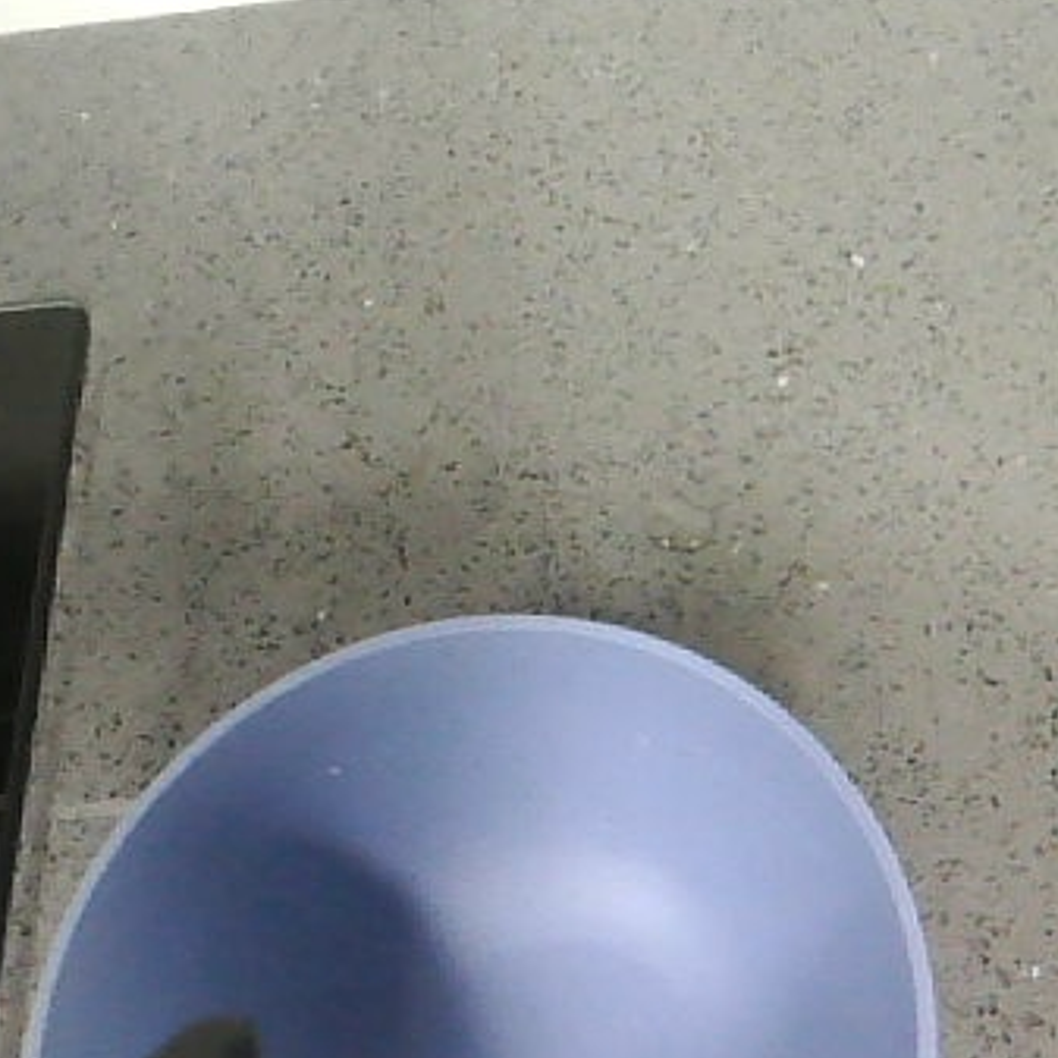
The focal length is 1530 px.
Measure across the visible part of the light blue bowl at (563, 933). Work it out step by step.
Real span ~ 14.8 cm
Edges: (26, 1051), (937, 1051)
Apparent span = 937 - 26 = 911 px
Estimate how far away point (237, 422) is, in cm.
39.5
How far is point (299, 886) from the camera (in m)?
0.298
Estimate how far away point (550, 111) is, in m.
0.429
